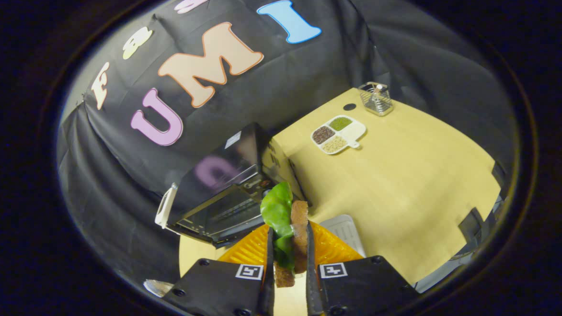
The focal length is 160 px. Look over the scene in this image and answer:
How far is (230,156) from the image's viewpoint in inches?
13.16

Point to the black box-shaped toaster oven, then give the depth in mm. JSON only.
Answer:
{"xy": [222, 193], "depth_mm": 256}

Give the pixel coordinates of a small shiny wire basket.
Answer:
[376,98]

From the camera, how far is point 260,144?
32.3 centimetres

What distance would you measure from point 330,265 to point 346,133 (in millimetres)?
454

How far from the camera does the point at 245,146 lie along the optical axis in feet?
1.08

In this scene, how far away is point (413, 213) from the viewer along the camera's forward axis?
20.9 centimetres

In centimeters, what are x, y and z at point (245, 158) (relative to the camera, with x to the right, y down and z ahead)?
(-6.6, 0.1, 28.6)

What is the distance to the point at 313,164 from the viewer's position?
455 mm

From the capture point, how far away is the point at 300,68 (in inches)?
22.25

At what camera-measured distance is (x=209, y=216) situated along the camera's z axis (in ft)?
1.44

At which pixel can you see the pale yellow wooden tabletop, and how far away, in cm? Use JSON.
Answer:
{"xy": [402, 184], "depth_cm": 26.4}

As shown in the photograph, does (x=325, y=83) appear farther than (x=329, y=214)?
Yes

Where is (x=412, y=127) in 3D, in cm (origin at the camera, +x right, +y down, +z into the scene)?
(37.2, -10.4, 32.3)

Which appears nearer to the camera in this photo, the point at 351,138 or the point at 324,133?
the point at 351,138

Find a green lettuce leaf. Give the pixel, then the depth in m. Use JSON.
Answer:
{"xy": [287, 231], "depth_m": 0.112}

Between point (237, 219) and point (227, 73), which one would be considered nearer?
point (237, 219)

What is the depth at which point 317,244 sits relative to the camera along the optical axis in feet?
0.30

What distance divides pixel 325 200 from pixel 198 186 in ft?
1.00

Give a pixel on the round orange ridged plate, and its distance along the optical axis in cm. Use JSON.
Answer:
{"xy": [333, 248], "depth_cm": 8.2}

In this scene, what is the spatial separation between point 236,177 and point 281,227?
0.527 feet

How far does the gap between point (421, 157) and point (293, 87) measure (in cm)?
57.5
